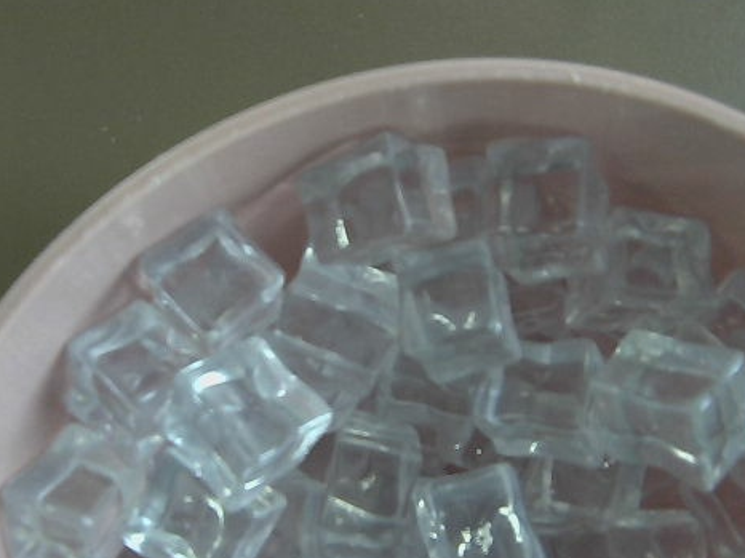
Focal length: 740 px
- Is the ice near (x=453, y=299) more than 1 cm in width? Answer yes or no.
- yes
- Can you measure the ice near (x=453, y=299) to the smooth round pink bowl near (x=677, y=152)? Give it in centimeters.
- Straight line: 5.1 cm.
- Depth-wise, the smooth round pink bowl or the ice near (x=453, y=299): which comes first?
- It's the smooth round pink bowl.
